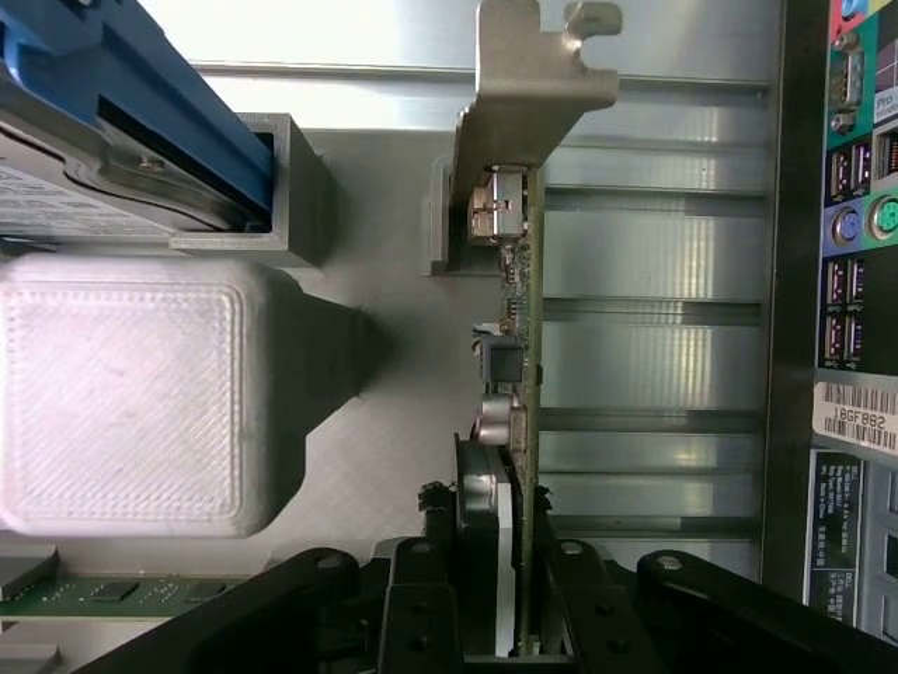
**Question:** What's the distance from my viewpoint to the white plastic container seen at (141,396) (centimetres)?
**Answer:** 5.2

